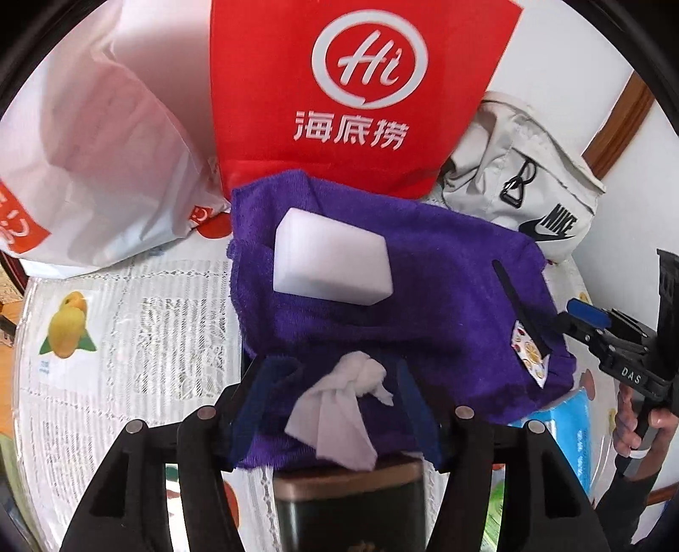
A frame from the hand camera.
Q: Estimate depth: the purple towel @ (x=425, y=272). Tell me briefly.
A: Estimated at 9.5 inches.
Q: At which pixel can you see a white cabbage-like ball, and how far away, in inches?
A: This image doesn't seem to have a white cabbage-like ball in it.
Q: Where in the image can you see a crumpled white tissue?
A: (x=343, y=403)
